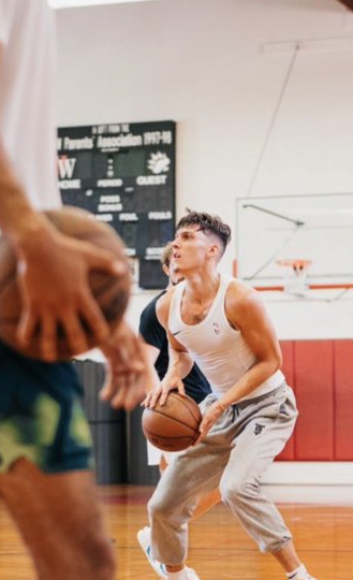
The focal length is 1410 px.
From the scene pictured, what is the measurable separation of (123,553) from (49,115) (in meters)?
7.04

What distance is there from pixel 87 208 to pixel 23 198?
53.5ft

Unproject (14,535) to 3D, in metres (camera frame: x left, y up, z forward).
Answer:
(1.21, -1.83, 10.48)

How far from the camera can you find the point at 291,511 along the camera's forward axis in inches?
525

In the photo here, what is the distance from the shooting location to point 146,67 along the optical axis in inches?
741

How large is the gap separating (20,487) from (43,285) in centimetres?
32

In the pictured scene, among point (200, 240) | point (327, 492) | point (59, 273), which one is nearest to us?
point (59, 273)

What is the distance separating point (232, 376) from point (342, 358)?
11.9m

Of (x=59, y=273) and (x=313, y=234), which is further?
(x=313, y=234)

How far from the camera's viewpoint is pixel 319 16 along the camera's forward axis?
1817 centimetres

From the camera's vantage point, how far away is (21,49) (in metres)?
2.10

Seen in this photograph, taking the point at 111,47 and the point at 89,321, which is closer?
the point at 89,321

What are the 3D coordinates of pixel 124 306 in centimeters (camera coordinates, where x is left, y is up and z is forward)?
(8, -2, 206)

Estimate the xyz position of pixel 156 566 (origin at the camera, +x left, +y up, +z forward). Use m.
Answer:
(0.09, -1.16, 5.87)

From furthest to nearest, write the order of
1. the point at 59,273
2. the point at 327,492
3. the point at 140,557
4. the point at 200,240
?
the point at 327,492 → the point at 140,557 → the point at 200,240 → the point at 59,273

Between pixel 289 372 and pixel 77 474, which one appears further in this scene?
pixel 289 372

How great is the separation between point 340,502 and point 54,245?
13.2m

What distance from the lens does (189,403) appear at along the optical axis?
577 cm

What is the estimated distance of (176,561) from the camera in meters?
5.75

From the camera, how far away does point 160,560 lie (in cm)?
576

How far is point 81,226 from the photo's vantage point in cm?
210

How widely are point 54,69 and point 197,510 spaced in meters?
4.28

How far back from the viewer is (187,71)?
18.7m
